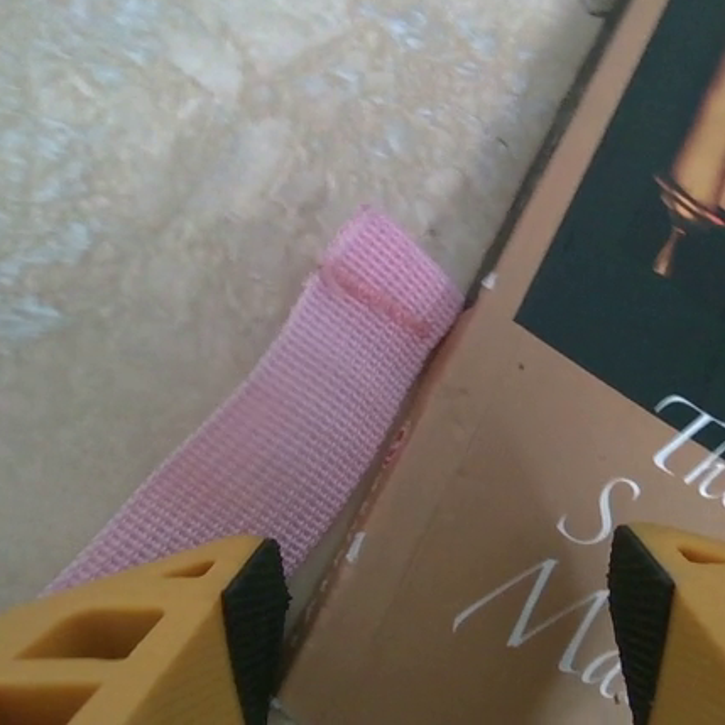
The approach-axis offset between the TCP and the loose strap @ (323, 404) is 0.018 m.
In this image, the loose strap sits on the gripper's left.
